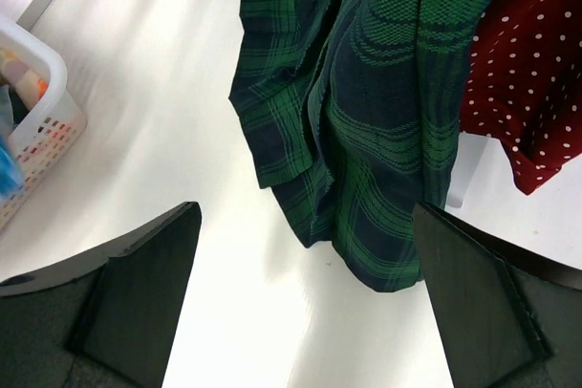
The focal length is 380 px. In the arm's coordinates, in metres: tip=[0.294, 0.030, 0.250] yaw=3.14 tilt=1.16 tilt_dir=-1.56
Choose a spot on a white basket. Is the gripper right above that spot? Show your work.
White basket: pixel (39, 141)
Going straight down, the gripper lands at: (314, 250)
Gap right in the picture ≈ -0.255 m
Gap up in the picture ≈ 0.096 m
Picture right, in the arm's axes = (cos(yaw), sin(yaw)) = (cos(3.14), sin(3.14)) = (-1.000, 0.002)
Picture up, in the arm's axes = (-sin(yaw), cos(yaw)) = (-0.002, -1.000)
Move = gap right × picture right + gap up × picture up = -0.255 × (-1.000, 0.002) + 0.096 × (-0.002, -1.000) = (0.255, -0.097) m
New position = tip + move = (0.294, 0.030) + (0.255, -0.097) = (0.549, -0.067) m
Distance to move = √(0.255² + (-0.097)²) = 0.273 m
Lined up (within 0.02 m)? 0.273 ≥ 0.02, so no
